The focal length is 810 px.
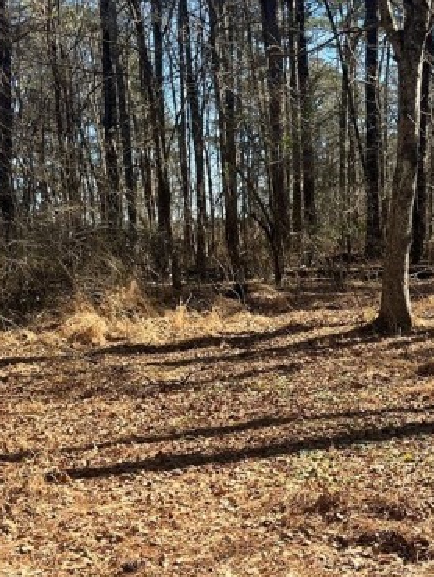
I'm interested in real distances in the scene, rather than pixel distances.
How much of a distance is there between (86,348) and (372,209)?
10.1 m

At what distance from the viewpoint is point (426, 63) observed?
13459 mm

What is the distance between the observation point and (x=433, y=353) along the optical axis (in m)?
8.90

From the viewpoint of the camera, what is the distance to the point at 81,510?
16.5ft

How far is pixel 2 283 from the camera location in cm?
1359

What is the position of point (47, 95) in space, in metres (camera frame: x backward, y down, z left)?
(-17.86, -4.00, 3.55)

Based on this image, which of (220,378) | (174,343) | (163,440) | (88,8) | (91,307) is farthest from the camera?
(88,8)

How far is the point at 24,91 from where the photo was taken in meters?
17.0

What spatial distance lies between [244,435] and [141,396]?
1889 millimetres

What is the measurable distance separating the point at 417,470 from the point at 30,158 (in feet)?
38.6

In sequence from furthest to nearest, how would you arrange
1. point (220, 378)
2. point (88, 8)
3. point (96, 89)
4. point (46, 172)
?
point (88, 8)
point (96, 89)
point (46, 172)
point (220, 378)

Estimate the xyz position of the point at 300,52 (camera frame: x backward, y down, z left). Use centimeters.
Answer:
(-1343, -374, -135)

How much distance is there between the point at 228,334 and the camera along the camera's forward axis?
11326 mm

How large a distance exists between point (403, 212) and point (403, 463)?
17.1 feet

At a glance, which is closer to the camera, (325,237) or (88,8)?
(325,237)

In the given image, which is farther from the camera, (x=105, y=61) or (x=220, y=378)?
(x=105, y=61)

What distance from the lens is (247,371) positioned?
354 inches

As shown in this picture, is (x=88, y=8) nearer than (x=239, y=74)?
No

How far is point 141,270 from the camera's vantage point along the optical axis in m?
15.0

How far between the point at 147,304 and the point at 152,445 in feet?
22.9

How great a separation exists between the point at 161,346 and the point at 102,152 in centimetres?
673

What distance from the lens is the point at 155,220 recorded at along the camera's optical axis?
1684 centimetres

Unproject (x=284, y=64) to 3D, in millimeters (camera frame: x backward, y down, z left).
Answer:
(-18343, -4839, -1504)
